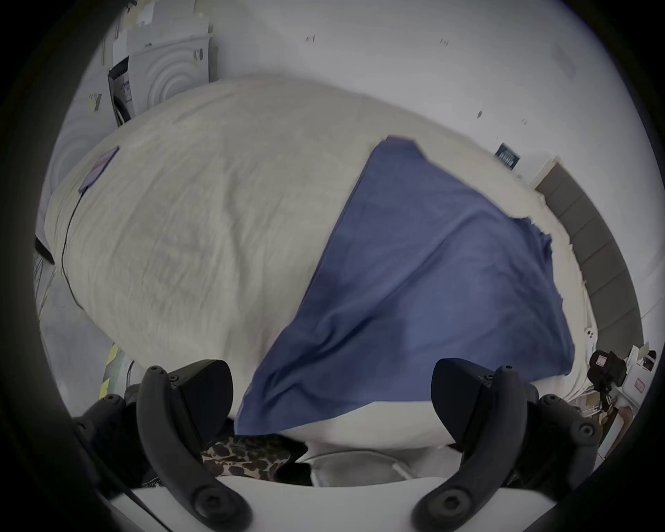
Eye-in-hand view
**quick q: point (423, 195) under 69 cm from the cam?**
Yes.

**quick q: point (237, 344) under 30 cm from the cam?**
Yes.

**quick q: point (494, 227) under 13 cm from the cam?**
No.

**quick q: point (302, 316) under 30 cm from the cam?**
Yes.

